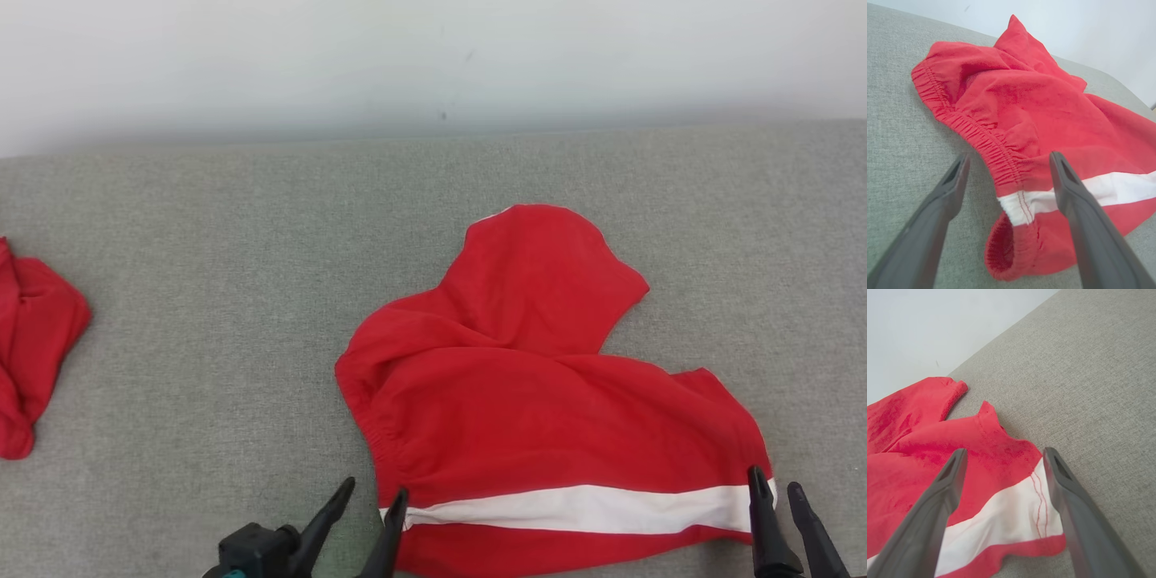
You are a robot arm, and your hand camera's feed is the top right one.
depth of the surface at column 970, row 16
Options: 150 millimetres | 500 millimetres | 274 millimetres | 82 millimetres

500 millimetres

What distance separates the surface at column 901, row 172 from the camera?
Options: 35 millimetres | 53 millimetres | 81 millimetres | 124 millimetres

124 millimetres

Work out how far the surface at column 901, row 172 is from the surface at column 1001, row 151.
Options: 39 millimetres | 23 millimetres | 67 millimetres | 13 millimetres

67 millimetres

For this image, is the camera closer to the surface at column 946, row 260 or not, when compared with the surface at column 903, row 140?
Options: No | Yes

Yes

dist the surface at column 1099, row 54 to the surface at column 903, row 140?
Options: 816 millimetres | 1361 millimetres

816 millimetres

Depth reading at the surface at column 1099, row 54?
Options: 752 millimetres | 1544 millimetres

752 millimetres

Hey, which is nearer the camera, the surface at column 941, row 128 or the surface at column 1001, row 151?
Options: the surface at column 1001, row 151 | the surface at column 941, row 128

the surface at column 1001, row 151

